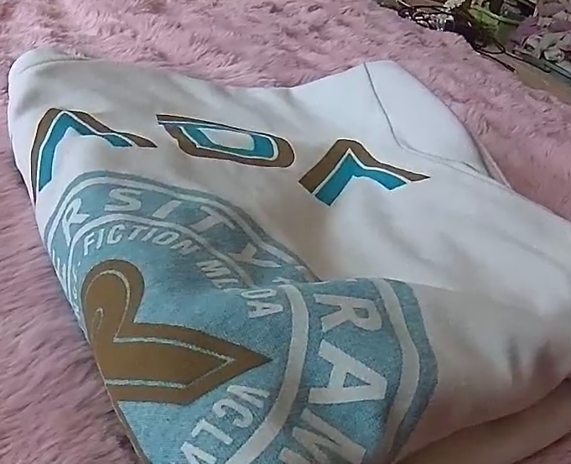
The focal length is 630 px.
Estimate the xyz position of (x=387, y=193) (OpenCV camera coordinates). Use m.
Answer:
(0.052, -0.020, 0.316)

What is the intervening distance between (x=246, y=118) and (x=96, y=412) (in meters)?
0.228

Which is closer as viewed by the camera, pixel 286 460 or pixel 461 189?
pixel 286 460

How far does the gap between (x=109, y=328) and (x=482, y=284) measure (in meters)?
0.157

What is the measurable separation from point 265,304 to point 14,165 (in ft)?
0.630

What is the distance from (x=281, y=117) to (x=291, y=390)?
0.862 ft

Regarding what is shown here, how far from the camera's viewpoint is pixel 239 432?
13.6cm

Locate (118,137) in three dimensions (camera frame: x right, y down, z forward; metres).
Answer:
(-0.074, -0.044, 0.274)

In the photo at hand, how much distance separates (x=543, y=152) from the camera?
55.4 centimetres

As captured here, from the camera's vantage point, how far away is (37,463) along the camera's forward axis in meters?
0.162

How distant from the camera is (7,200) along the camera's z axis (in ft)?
0.907

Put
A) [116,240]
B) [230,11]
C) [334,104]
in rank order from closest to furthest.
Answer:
[116,240] < [334,104] < [230,11]

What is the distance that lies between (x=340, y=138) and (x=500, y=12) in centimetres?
242.1

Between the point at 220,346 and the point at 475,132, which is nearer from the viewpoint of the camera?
the point at 220,346

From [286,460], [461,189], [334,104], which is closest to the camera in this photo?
[286,460]

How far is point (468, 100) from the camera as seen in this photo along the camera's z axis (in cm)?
64.4

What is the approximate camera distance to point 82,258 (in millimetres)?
199

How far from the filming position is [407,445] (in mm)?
167

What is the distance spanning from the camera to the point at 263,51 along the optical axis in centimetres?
63.0

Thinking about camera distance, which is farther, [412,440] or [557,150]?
[557,150]

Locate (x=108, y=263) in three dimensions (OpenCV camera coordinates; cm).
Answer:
(-5.5, 0.9, 19.1)

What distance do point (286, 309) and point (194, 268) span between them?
0.033m

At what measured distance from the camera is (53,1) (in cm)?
72.7
